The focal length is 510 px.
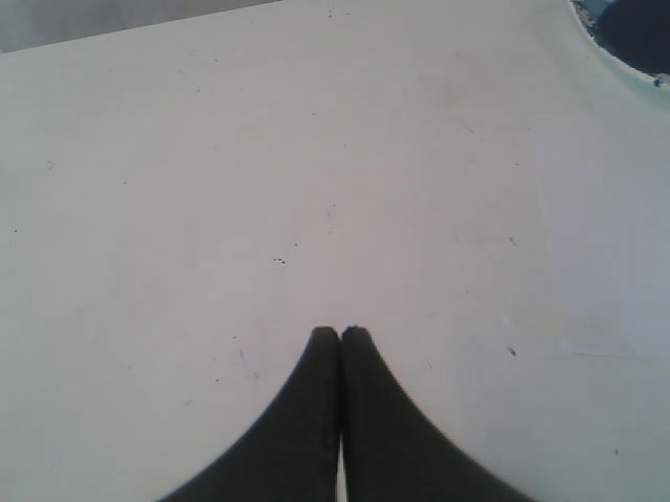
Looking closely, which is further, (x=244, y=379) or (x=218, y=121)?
(x=218, y=121)

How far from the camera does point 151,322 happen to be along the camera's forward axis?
313 millimetres

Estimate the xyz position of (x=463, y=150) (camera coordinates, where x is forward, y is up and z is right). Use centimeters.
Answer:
(38.1, 5.7, 9.6)

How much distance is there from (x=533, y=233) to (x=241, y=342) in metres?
0.180

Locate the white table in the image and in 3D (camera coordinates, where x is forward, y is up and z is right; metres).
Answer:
(210, 209), at (0.382, 0.013, -0.091)

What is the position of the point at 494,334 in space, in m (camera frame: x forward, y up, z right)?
(0.266, -0.055, 0.083)

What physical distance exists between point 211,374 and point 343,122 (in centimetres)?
24.3

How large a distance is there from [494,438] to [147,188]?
315mm

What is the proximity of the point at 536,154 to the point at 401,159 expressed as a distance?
9.3 centimetres

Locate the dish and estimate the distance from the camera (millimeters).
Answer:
[618, 58], 404 millimeters

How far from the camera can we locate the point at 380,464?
0.067 m

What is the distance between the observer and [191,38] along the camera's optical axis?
24.83 inches

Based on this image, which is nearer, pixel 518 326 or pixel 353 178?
pixel 518 326

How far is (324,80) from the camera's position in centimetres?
49.8

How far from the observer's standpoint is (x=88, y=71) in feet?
2.015

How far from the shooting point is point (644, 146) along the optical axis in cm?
34.0

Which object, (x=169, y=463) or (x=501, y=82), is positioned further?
(x=501, y=82)

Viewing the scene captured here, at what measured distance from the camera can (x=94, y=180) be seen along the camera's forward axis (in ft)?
1.440

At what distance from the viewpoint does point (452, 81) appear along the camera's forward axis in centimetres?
45.5
